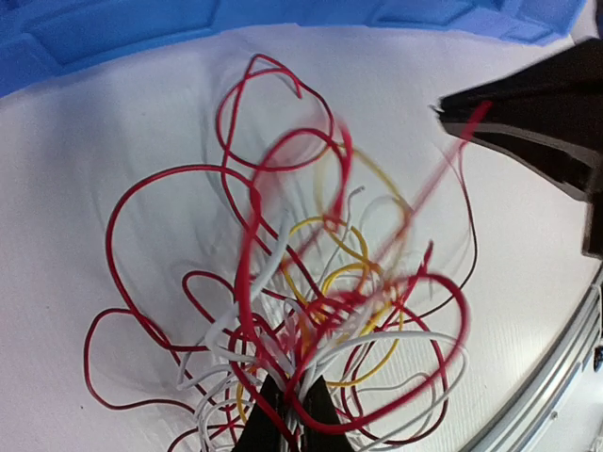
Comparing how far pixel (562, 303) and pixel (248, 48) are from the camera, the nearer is pixel (248, 48).
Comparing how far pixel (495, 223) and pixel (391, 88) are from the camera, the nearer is pixel (391, 88).
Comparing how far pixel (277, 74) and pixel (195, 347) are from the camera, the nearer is pixel (195, 347).
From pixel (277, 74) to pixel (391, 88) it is 74 millimetres.
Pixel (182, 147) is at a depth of 136 millimetres.
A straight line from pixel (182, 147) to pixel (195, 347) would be 90 millimetres long.
